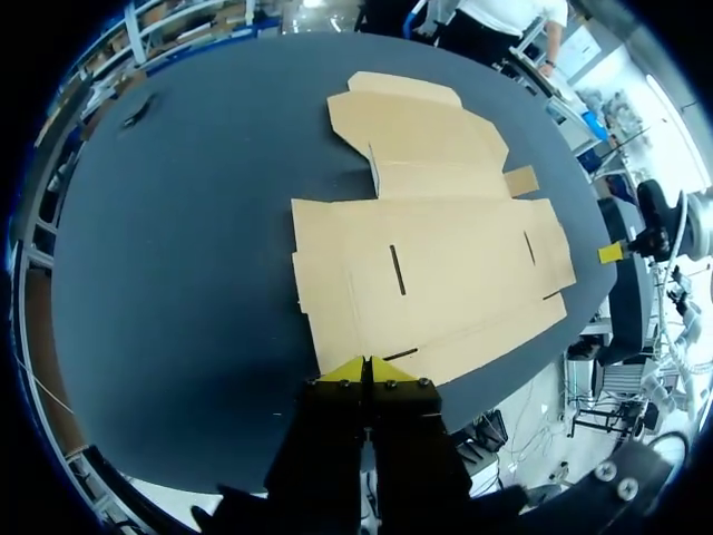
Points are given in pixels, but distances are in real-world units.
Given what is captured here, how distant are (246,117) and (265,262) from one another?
18.3cm

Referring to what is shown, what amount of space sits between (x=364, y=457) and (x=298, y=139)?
0.308m

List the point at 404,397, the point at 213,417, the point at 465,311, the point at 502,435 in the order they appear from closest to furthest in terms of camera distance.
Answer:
the point at 404,397 → the point at 213,417 → the point at 465,311 → the point at 502,435

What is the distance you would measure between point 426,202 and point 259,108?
0.226 m

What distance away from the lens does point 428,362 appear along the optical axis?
18.7cm

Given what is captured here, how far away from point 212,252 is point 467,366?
0.815ft

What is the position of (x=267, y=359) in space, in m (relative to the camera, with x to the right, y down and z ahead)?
(-0.075, 0.065, 0.161)

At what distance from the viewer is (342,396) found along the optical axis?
72 millimetres

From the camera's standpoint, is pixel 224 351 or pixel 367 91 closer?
pixel 224 351

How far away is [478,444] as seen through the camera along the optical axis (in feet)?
2.555

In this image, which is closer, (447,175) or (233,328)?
(233,328)

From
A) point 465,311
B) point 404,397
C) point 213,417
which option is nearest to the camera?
point 404,397

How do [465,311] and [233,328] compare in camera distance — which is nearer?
[233,328]

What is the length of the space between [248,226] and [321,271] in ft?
0.249

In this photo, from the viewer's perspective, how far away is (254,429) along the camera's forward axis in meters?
0.145

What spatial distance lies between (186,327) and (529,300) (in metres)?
0.356

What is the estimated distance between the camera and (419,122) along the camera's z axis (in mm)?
249

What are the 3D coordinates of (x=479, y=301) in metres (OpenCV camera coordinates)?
(0.113, 0.026, 0.214)

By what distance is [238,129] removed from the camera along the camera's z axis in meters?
0.194

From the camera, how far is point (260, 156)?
0.194 m

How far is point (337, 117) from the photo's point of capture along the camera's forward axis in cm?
21.5

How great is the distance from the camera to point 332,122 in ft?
0.687

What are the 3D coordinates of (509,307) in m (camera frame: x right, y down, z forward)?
(0.158, 0.035, 0.222)
